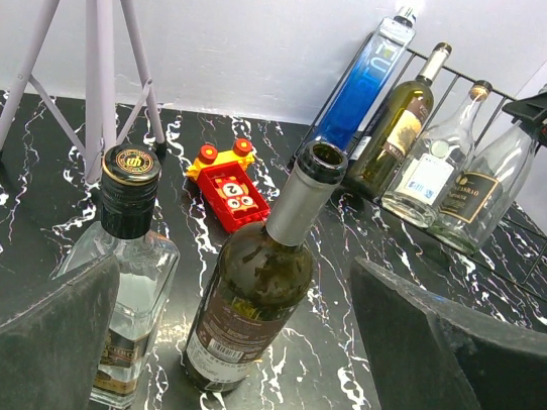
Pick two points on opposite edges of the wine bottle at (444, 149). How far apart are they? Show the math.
Actual span ≈ 8.4 cm
Opposite edges: (420, 135), (466, 163)
Span in pixels = √((466 - 420)² + (163 - 135)²) = 54 px
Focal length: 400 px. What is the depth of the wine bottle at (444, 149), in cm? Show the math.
Depth = focal length · actual span / span in pixels = 400 · 8.4 / 54 = 62.2 cm
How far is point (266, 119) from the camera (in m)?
0.790
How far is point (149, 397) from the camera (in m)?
0.388
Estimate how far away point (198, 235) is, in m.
0.542
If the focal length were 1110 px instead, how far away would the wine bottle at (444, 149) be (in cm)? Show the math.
Depth = focal length · actual span / span in pixels = 1110 · 8.4 / 54 = 172.7 cm
